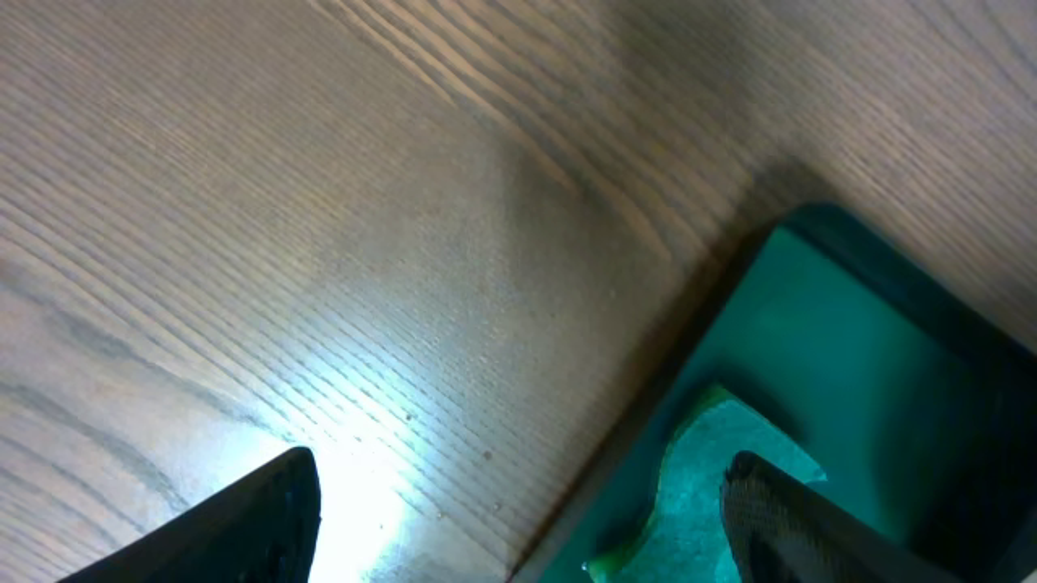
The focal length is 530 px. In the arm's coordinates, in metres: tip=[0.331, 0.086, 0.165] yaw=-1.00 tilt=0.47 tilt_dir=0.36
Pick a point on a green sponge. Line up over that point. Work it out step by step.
Green sponge: pixel (678, 551)
Where the gripper would land: (483, 357)
Error right in the picture ≈ 0.094 m
Error up in the picture ≈ -0.090 m
Picture right, in the arm's axes = (cos(yaw), sin(yaw)) = (cos(-1.00), sin(-1.00)) = (0.540, -0.841)
Picture up, in the arm's axes = (-sin(yaw), cos(yaw)) = (0.841, 0.540)
Move = error right * picture right + error up * picture up = 0.094 * (0.540, -0.841) + (-0.090) * (0.841, 0.540) = (-0.025, -0.128) m
Target = tip + move = (0.331, 0.086) + (-0.025, -0.128) = (0.306, -0.042) m
Length of the move = sqrt((-0.025)^2 + (-0.128)^2) = 0.130 m
Lined up to begin with (within 0.02 m)? 0.130 >= 0.02, so no
